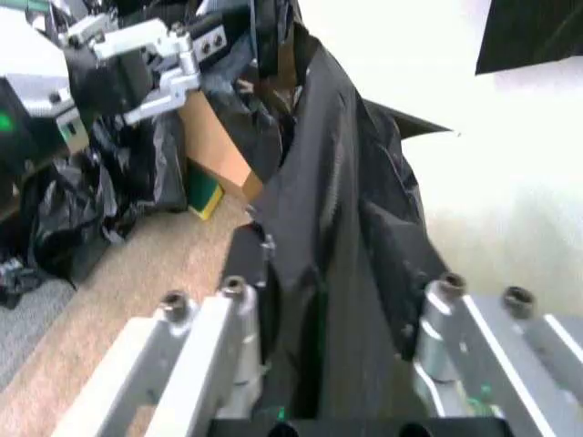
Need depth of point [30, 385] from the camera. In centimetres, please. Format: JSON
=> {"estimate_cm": 59.2}
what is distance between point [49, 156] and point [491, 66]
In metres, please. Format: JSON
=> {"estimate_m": 0.432}
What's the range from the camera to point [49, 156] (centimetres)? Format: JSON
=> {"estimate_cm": 18.2}
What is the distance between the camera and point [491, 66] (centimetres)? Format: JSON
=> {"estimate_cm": 34.2}
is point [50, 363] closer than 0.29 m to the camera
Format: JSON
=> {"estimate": false}
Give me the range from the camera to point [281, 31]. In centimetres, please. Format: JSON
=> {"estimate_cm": 21.4}
